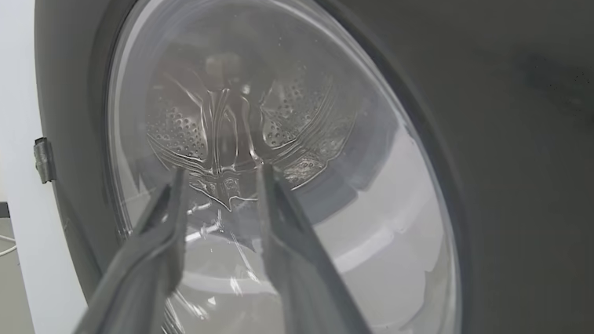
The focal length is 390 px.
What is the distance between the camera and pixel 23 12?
1.072ft

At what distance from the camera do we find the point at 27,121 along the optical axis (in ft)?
1.202

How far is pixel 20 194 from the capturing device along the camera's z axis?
398 mm

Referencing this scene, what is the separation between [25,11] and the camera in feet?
1.071

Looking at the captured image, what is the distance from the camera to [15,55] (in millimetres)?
339

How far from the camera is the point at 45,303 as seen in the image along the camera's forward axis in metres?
0.473

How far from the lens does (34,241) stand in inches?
16.94
